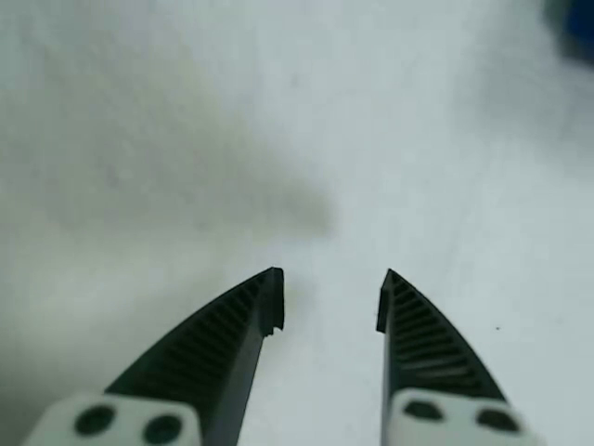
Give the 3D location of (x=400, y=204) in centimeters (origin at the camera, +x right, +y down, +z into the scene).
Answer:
(3.4, -0.7, 14.9)

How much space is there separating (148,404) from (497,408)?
6.3 cm

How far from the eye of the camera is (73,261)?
5.65 inches

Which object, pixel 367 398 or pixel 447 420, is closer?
pixel 447 420

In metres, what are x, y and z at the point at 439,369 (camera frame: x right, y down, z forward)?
(0.028, 0.030, 0.088)

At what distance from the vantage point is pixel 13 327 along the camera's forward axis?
0.145m

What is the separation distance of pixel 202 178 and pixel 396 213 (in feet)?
0.226

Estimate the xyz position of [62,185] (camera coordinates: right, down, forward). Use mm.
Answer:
(-81, -13, 139)

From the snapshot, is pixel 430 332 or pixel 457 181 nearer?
pixel 430 332

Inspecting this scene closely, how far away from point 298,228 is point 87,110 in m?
0.079

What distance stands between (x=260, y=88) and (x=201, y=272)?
0.066m

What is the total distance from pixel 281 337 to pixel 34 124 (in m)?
0.109

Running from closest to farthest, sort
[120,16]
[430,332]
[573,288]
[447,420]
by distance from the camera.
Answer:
[447,420]
[430,332]
[120,16]
[573,288]

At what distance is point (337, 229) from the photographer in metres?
0.149

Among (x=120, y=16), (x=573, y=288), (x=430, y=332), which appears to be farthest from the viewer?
(x=573, y=288)

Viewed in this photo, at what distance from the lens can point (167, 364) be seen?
8.9 centimetres

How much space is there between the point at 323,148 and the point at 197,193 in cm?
4.6

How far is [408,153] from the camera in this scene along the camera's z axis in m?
0.146

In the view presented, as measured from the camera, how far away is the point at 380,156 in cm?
14.6

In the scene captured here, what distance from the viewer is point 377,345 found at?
6.19 inches

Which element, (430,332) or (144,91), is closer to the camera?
(430,332)

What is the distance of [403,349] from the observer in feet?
0.308

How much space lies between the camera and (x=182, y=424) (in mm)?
72
